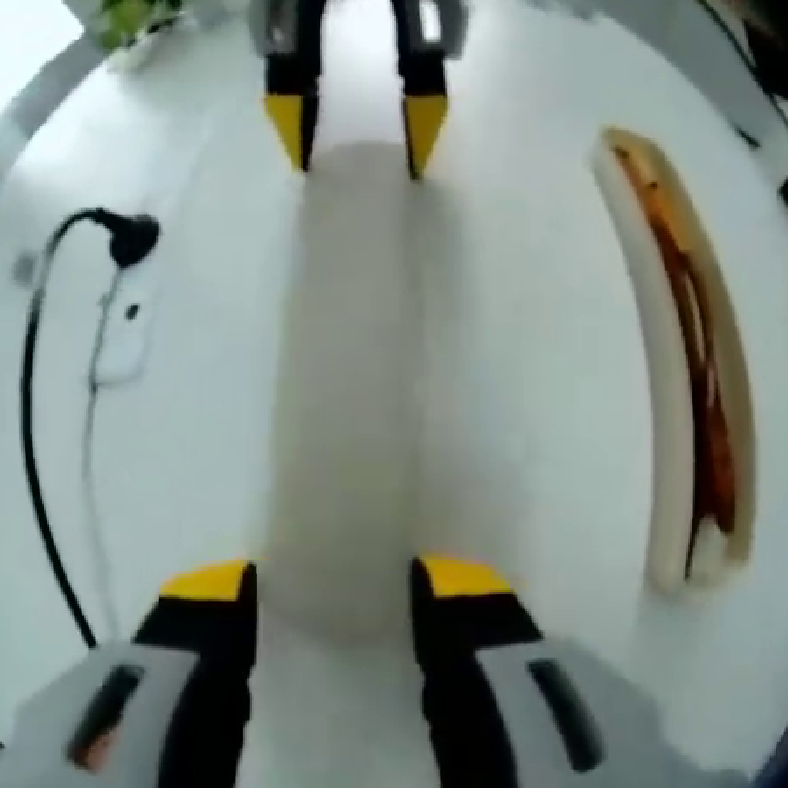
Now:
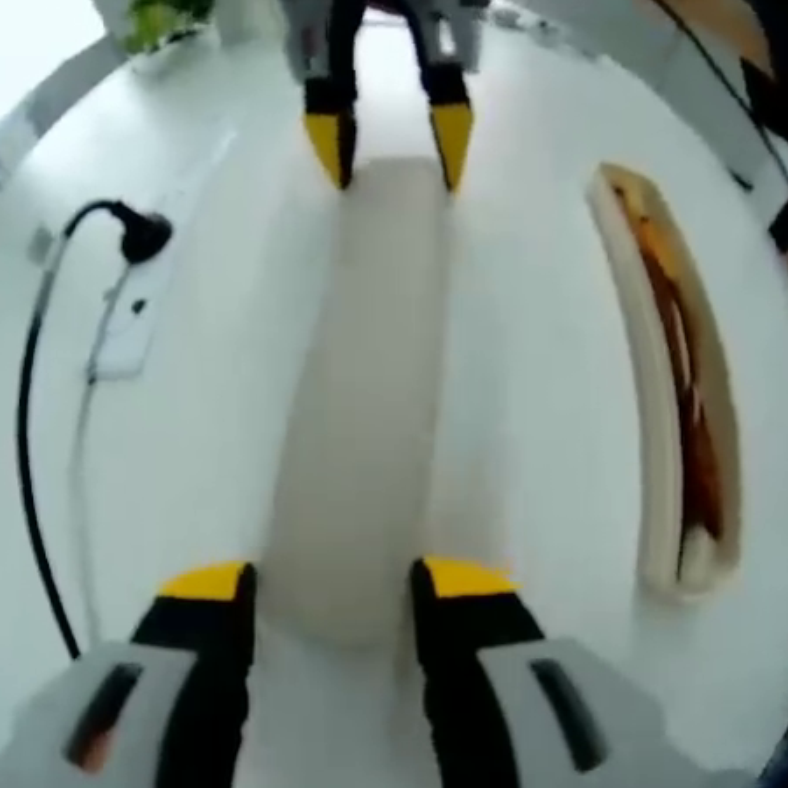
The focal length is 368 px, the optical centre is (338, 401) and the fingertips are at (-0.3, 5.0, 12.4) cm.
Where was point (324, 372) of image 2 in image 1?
[302, 370]
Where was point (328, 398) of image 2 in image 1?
[310, 397]
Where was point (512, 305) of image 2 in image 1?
[516, 285]
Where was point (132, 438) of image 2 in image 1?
[138, 444]
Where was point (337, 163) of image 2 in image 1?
[299, 145]
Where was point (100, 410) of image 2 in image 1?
[103, 416]
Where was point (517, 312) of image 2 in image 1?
[522, 292]
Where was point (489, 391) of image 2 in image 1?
[492, 379]
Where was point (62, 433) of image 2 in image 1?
[70, 442]
